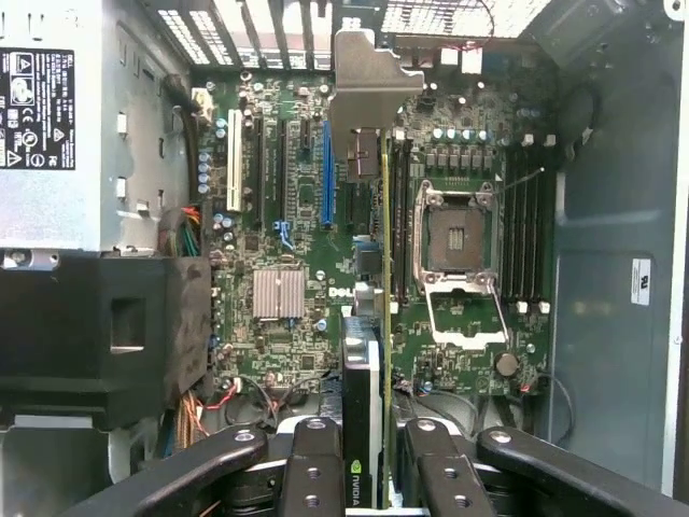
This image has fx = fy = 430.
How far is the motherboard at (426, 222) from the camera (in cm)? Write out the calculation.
Physical size ≈ 30.7 cm
Opposite edges: (208, 222), (550, 222)
Size in the image = 550 − 208 = 342 px
Depth = focal length × physical size ÷ size in the image = 430 × 30.7 ÷ 342 = 38.6 cm
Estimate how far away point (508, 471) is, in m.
0.094
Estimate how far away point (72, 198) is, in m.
0.228
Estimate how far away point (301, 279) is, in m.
0.375
